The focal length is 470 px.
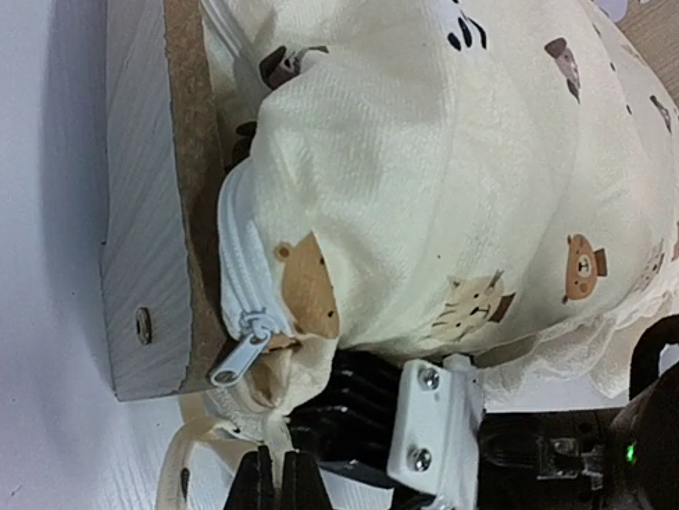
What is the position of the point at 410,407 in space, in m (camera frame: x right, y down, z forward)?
(0.020, 0.043, 0.128)

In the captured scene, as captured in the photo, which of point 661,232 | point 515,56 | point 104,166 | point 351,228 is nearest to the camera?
point 351,228

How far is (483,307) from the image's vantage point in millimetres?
143

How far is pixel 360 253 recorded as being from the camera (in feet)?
0.351

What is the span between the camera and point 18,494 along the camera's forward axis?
0.168 meters

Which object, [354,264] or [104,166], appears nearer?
[354,264]

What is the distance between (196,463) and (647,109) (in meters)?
0.326

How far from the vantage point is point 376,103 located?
10.4 centimetres

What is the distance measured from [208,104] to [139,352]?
0.088 m

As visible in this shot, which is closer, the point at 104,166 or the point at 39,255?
the point at 39,255

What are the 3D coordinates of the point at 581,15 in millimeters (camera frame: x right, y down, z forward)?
(127, -118, 199)

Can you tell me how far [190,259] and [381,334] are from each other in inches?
2.07

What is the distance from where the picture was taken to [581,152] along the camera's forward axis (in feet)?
0.550

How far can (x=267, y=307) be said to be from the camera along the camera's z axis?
0.099 metres

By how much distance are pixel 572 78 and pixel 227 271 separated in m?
0.165

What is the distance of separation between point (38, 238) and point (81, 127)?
2.96 inches

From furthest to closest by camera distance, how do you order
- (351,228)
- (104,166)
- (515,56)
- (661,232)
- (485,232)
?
(104,166) > (661,232) > (515,56) > (485,232) > (351,228)

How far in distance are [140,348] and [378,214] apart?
0.097 metres

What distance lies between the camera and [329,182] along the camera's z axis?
9.9 cm

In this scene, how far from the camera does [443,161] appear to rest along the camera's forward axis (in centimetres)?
11.1

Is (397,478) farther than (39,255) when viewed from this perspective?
No

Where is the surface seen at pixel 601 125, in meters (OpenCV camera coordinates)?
(0.117, -0.055, 0.182)

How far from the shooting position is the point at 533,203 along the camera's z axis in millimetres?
140
